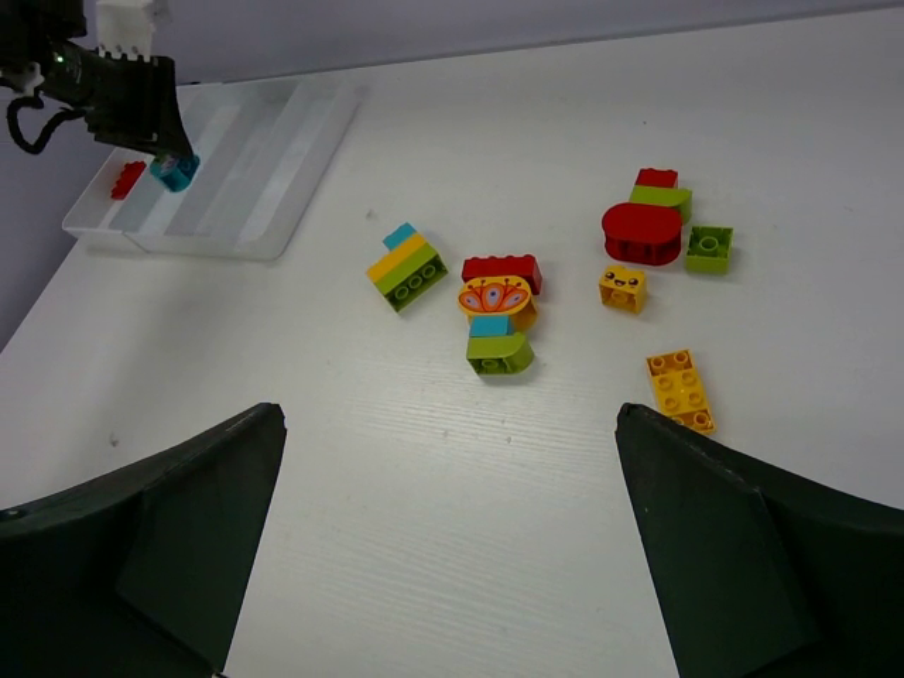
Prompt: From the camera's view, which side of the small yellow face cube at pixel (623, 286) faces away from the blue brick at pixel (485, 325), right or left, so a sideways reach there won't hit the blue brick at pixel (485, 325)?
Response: right

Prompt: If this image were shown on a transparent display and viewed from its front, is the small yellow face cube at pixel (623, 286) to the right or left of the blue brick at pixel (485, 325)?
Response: right

